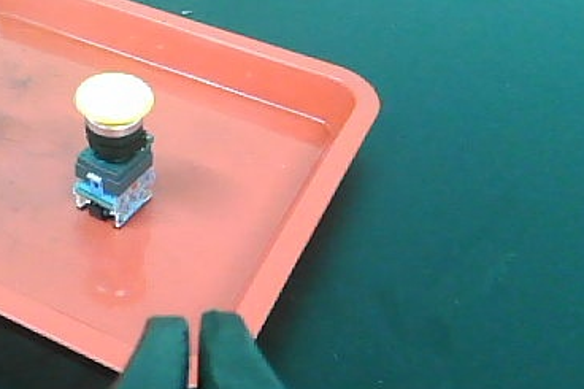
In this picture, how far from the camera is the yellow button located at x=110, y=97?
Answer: 38.9 centimeters
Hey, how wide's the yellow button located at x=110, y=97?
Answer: 3.8 centimeters
